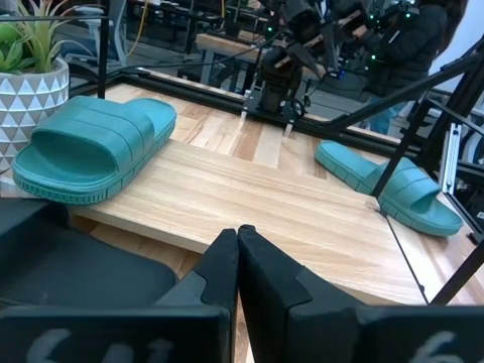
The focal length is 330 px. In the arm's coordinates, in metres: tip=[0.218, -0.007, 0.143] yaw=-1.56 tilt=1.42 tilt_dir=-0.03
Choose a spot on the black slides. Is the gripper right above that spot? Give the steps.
Black slides: pixel (10, 257)
Going straight down, the gripper lands: below the image
Error right in the image ≈ -0.126 m
Error up in the image ≈ 0.093 m
Image right, in the arm's axes = (cos(yaw), sin(yaw)) = (cos(-1.56), sin(-1.56)) = (0.011, -1.000)
Image up, in the arm's axes = (-sin(yaw), cos(yaw)) = (1.000, 0.011)
Move = error right · image right + error up · image up = -0.126 · (0.011, -1.000) + 0.093 · (1.000, 0.011) = (0.092, 0.127) m
Goal = tip + move = (0.218, -0.007) + (0.092, 0.127) = (0.310, 0.120) m
Distance to move = √(0.092² + 0.127²) = 0.157 m
Lined up (within 0.02 m)? 0.157 ≥ 0.02, so no
